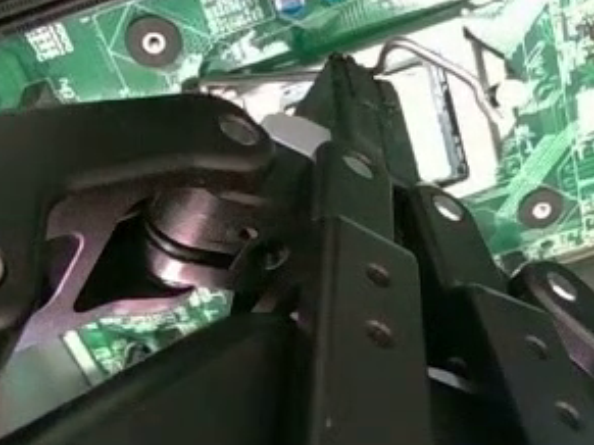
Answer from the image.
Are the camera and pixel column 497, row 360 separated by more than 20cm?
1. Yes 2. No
2
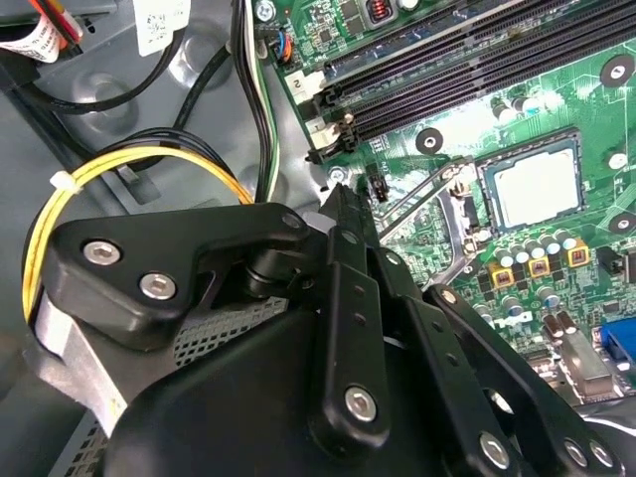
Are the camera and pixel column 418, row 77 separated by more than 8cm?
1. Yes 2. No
1
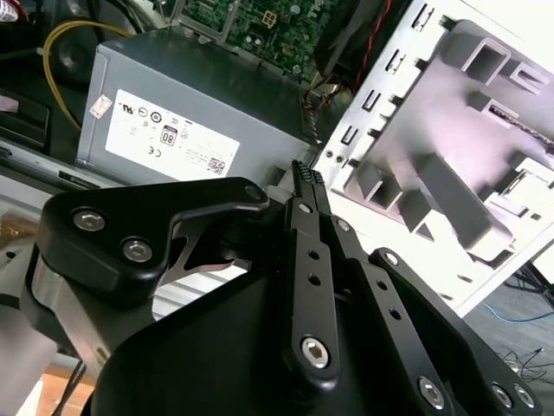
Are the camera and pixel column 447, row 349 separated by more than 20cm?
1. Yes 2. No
2
